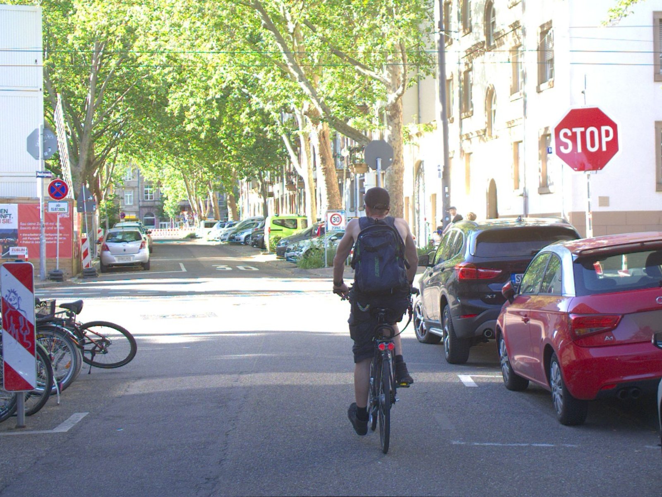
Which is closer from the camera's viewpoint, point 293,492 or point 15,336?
point 293,492

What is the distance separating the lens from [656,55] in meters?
41.4

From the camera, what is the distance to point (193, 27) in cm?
4430

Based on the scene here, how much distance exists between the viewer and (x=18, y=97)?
4678 cm

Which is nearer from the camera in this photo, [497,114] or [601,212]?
[601,212]

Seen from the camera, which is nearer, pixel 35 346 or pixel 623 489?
pixel 623 489

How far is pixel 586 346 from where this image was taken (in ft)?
35.1

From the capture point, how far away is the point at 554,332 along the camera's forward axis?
11439 mm

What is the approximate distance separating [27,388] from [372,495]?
4047mm

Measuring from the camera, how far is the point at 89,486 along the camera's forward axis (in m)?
8.42

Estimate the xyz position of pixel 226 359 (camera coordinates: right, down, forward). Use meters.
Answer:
(-1.21, 1.28, 16.57)

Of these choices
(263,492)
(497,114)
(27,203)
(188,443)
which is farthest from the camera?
(497,114)

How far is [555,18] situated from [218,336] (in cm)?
2656

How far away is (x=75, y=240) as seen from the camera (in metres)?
45.3

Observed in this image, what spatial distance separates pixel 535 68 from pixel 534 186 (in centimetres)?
392

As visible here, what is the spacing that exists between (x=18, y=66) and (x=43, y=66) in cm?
84

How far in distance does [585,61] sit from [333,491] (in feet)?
113

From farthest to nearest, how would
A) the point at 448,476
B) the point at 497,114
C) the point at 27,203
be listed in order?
1. the point at 497,114
2. the point at 27,203
3. the point at 448,476

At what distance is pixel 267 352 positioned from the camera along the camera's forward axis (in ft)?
56.1

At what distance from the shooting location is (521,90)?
4808 cm

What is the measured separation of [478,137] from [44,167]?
17015 millimetres

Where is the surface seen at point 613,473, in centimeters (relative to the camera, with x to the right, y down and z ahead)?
(180, 142, 901)

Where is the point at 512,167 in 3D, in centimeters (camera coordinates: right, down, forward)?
(635, -279, 4946)
